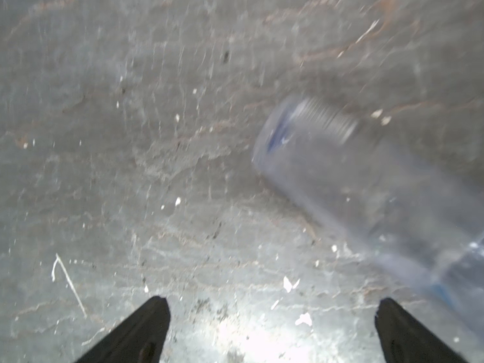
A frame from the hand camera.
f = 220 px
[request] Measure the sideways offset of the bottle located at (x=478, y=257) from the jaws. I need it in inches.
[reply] 4.9 in to the right, more or less.
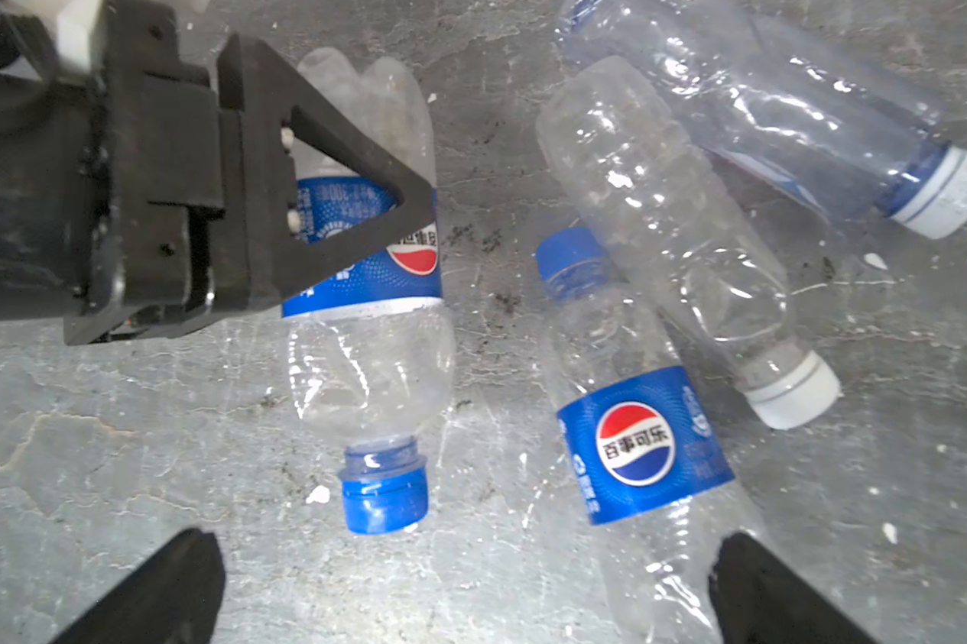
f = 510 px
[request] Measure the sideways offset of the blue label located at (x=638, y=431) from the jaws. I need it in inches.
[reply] 2.5 in to the right, more or less.
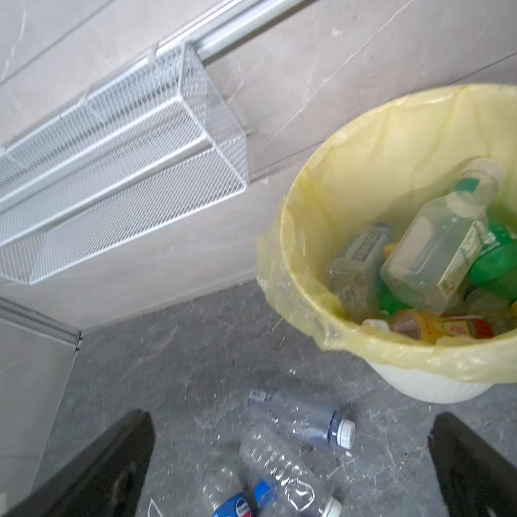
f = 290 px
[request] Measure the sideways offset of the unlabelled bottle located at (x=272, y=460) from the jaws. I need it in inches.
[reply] 0.9 in to the left, more or less.
